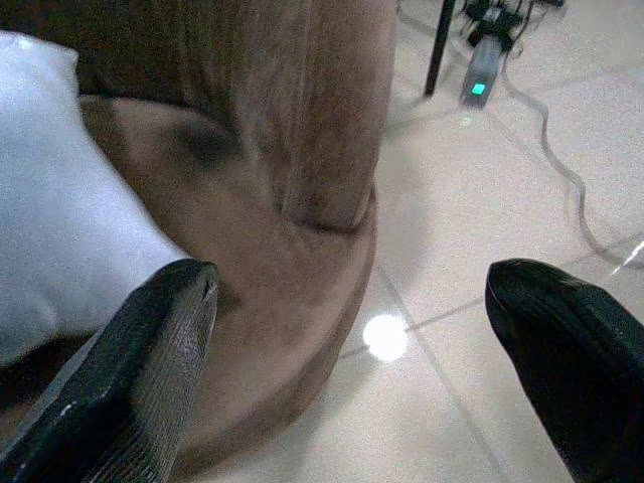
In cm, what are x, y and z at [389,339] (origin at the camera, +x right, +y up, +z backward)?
(13.7, -20.1, -82.0)

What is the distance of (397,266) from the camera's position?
36.27 inches

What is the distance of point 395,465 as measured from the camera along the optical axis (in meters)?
0.68

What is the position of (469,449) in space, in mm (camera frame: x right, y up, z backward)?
(252, -358, -699)

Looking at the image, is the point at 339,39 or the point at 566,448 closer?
the point at 566,448

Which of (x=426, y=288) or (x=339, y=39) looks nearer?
(x=339, y=39)

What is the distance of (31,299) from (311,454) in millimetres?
547

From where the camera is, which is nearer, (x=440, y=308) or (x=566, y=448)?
(x=566, y=448)

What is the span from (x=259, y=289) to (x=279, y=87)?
198 mm

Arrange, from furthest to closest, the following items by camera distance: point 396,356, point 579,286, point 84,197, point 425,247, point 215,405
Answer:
point 425,247 → point 396,356 → point 215,405 → point 84,197 → point 579,286

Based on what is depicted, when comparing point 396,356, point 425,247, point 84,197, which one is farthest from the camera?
point 425,247

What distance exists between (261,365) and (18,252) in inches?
8.61

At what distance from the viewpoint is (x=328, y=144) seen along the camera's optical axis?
1.238 feet

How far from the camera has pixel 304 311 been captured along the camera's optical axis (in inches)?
16.84

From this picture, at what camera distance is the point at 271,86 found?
378mm

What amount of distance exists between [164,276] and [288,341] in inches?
13.54

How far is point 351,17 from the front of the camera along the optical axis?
1.105 feet

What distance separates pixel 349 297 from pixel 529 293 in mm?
396

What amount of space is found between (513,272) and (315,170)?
0.33 m

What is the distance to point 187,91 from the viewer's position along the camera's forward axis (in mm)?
588

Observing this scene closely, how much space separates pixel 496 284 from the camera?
3.69 inches

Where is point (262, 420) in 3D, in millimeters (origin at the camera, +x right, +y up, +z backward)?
(-61, -189, -430)

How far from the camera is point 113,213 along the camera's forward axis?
0.34 m
